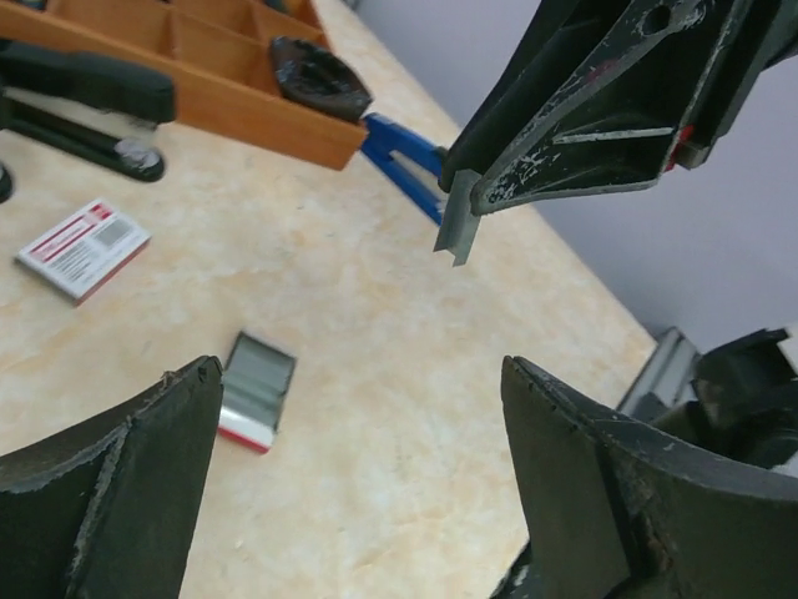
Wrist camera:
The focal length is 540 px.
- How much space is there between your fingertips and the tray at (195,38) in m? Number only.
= 0.433
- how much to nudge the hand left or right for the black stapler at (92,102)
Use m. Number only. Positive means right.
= -0.165
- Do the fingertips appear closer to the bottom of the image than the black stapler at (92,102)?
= yep
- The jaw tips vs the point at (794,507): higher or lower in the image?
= higher
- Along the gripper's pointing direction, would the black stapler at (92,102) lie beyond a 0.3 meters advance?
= nope
